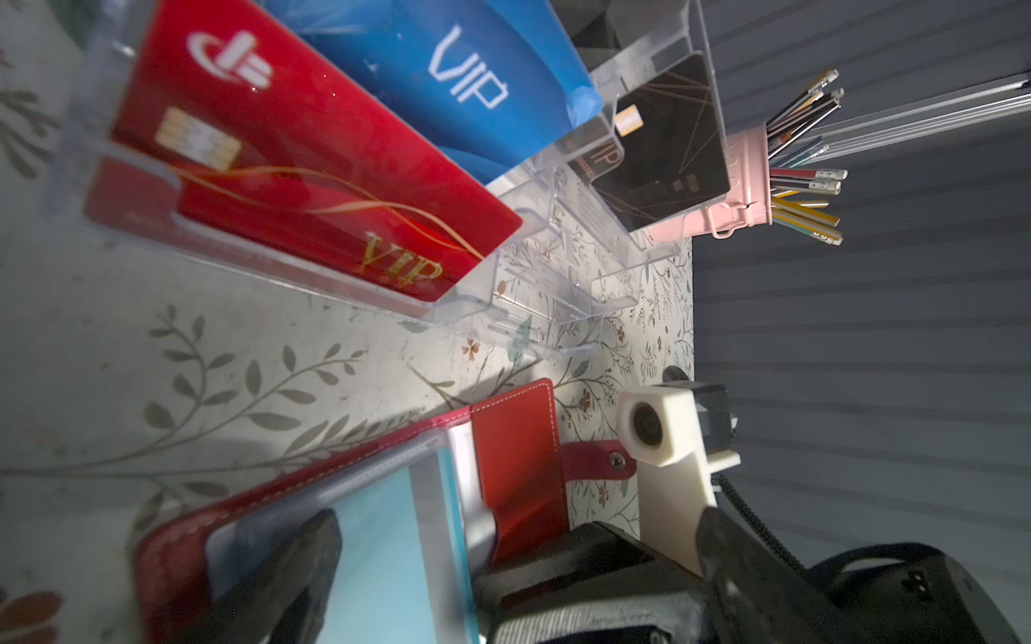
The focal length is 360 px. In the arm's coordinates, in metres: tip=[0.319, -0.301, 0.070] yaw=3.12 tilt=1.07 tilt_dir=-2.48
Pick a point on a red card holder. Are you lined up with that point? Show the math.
Red card holder: at (513, 419)
Where the gripper would land if lowered vertically: (405, 499)
Offset right in the image ≈ 0.066 m
Offset up in the image ≈ 0.016 m
Image right, in the arm's axes = (cos(yaw), sin(yaw)) = (cos(3.12), sin(3.12)) = (-1.000, 0.022)
Image up, in the arm's axes = (-sin(yaw), cos(yaw)) = (-0.022, -1.000)
Move = offset right * image right + offset up * image up = 0.066 * (-1.000, 0.022) + 0.016 * (-0.022, -1.000) = (-0.066, -0.015) m
New position = tip + move = (0.319, -0.301) + (-0.066, -0.015) = (0.253, -0.316) m
Distance to move = sqrt((-0.066)^2 + (-0.015)^2) = 0.068 m
Lined up (within 0.02 m)? 0.068 >= 0.02, so no
